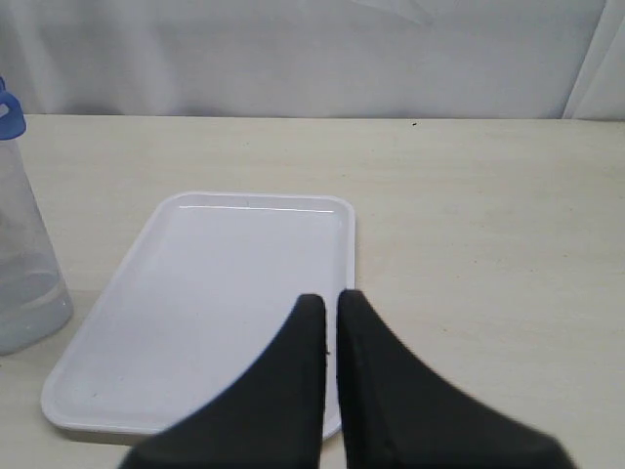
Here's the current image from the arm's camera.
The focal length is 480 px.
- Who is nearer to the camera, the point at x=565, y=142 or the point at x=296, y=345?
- The closer one is the point at x=296, y=345.
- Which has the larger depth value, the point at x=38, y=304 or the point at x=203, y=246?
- Farther: the point at x=203, y=246
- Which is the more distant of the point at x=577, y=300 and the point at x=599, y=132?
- It's the point at x=599, y=132.
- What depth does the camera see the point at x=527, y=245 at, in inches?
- That's 17.8 inches.
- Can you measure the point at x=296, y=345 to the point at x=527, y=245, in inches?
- Just about 16.5 inches.
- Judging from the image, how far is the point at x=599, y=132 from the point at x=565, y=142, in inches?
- Estimated: 2.4 inches.
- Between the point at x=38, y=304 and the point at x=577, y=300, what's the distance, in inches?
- Roughly 16.6 inches.
